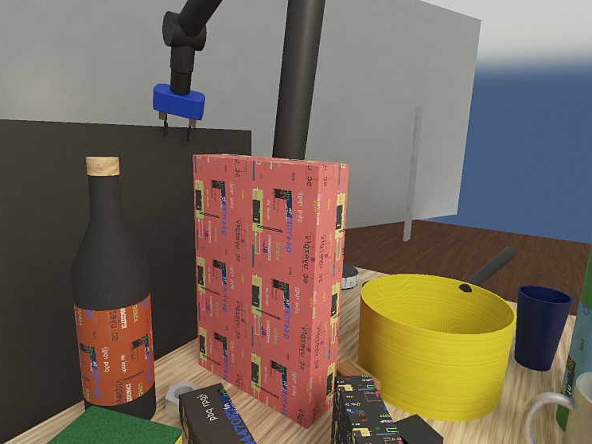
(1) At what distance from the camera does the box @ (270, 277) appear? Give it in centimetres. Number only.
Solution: 44.3
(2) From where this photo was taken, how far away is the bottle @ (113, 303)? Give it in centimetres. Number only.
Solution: 39.3
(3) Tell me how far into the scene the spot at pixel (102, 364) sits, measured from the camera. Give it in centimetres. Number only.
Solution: 40.4
